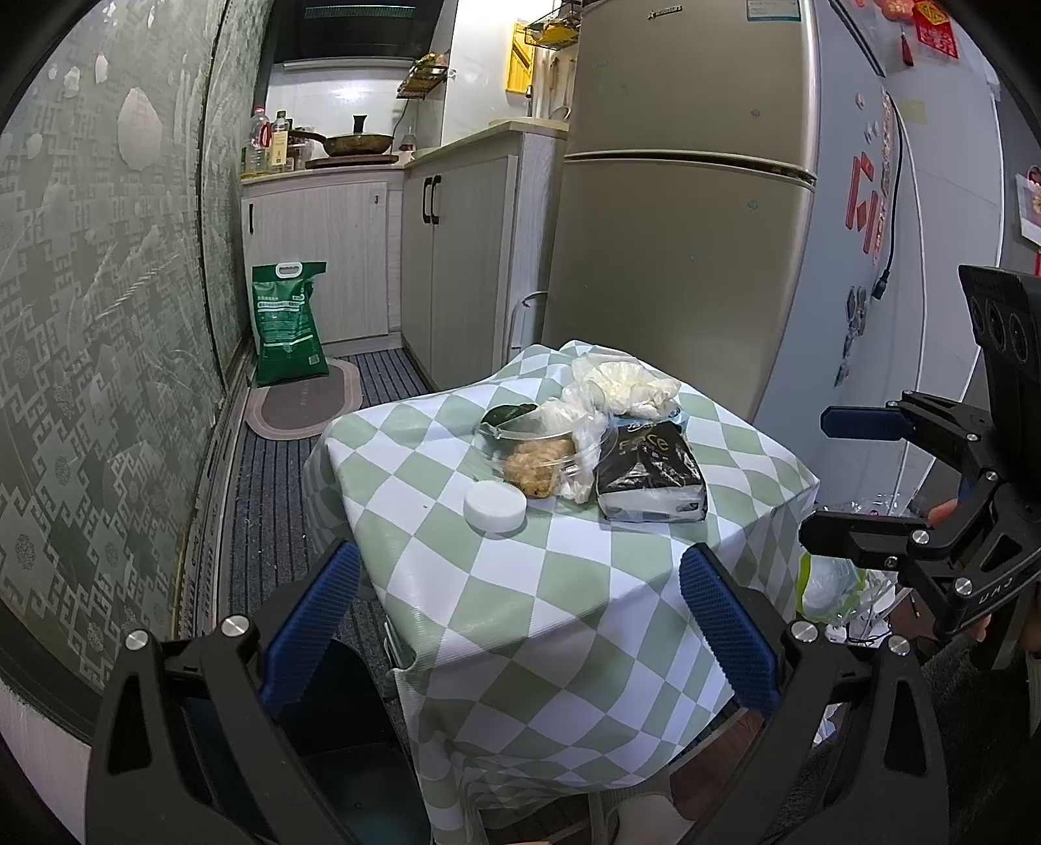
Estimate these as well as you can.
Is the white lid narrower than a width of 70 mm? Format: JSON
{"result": true}
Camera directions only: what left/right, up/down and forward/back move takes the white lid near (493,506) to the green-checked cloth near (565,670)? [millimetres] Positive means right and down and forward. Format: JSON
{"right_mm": 31, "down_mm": 60, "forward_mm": -49}
